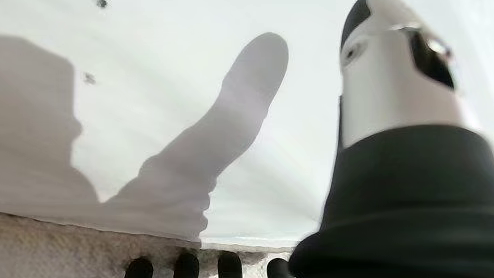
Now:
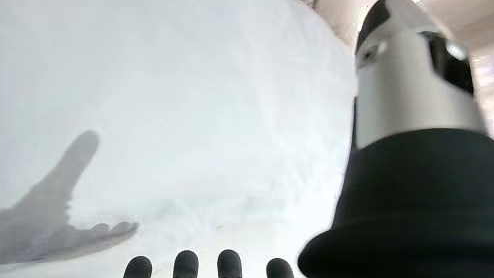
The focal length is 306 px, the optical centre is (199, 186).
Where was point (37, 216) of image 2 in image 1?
out of view
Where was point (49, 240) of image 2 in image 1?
out of view
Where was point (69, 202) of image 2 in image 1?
out of view
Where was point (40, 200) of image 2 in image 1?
out of view
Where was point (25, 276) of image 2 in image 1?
out of view
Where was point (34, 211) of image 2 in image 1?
out of view
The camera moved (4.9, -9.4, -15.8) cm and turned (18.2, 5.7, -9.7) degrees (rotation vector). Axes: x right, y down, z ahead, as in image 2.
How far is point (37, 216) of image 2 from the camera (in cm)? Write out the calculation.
Same point in image 1: out of view, so can't triangulate
Depth by eye ≈ 22.4 cm
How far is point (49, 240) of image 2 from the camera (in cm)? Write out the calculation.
Same point in image 1: out of view, so can't triangulate
Depth by eye ≈ 22.5 cm
